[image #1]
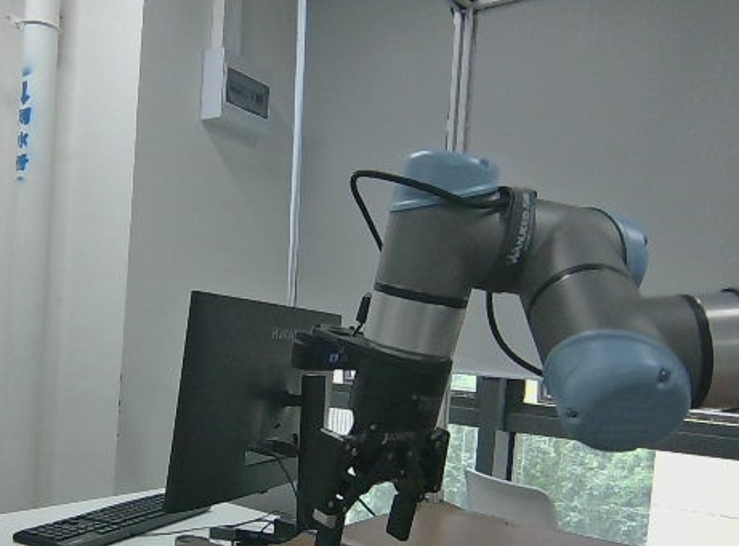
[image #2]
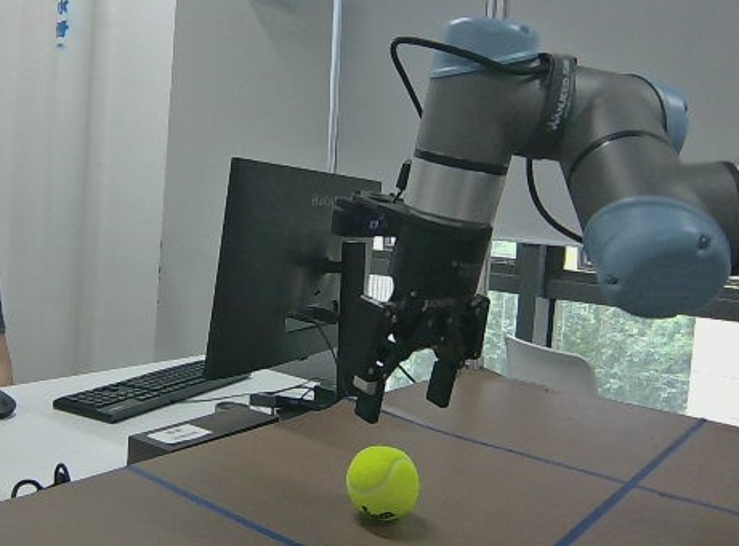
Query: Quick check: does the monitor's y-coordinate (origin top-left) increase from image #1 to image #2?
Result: no
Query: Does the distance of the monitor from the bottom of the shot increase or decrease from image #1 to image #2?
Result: increase
